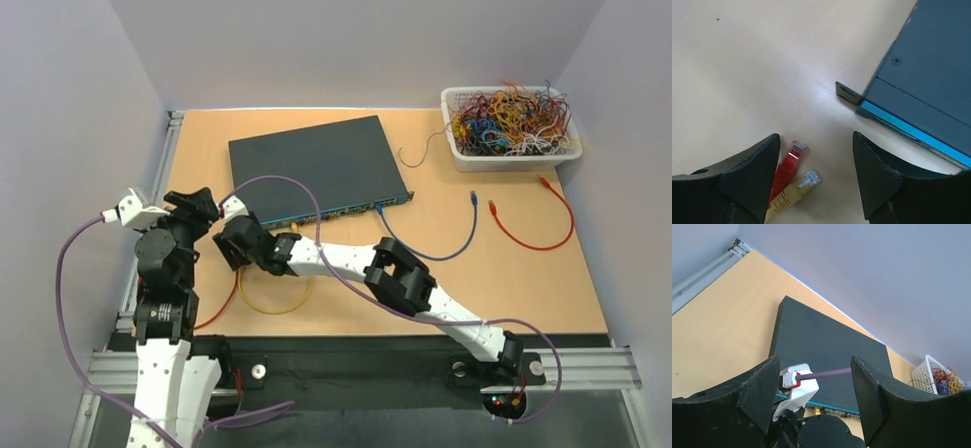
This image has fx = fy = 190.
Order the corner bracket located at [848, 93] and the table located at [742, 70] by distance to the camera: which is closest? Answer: the corner bracket
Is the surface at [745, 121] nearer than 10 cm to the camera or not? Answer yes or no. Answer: no
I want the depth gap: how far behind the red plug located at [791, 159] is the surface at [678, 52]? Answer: 2.5 cm
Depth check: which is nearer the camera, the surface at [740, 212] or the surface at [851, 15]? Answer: the surface at [740, 212]
